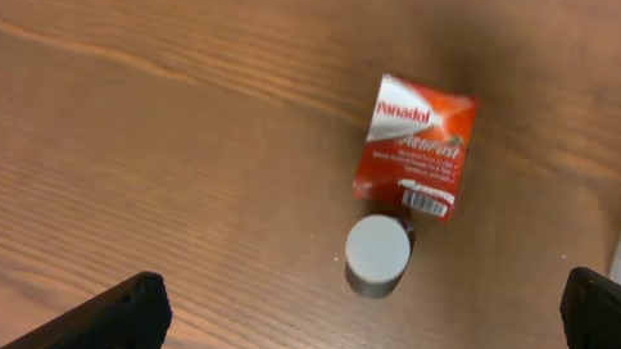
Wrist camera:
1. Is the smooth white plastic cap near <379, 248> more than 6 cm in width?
Nope.
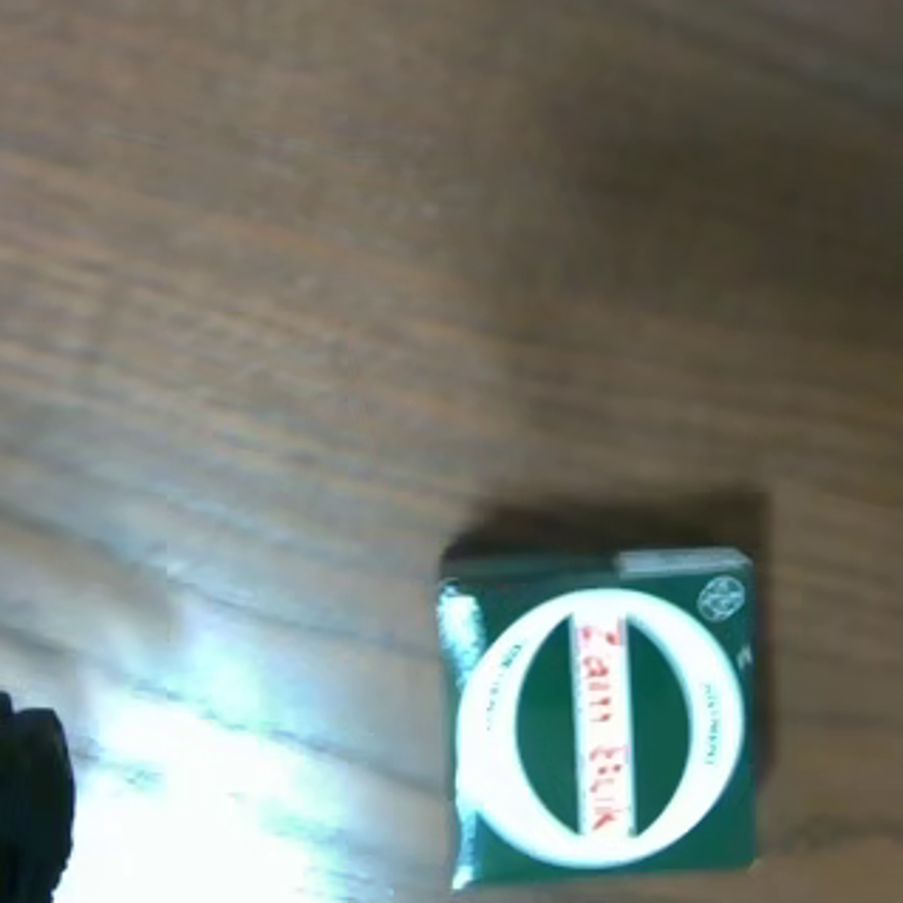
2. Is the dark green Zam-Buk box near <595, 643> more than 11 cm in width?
Nope.
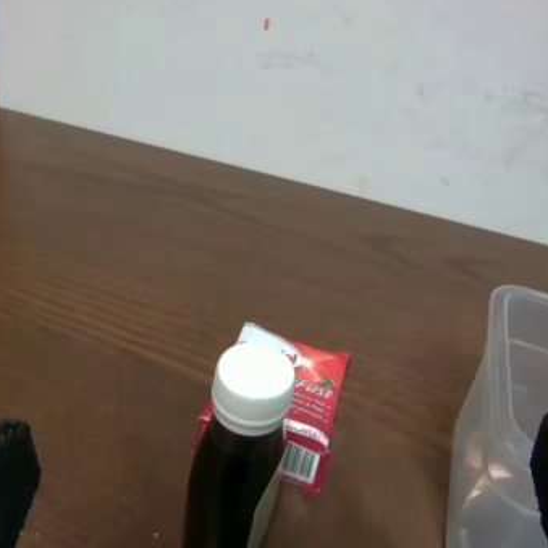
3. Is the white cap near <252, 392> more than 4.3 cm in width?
Nope.
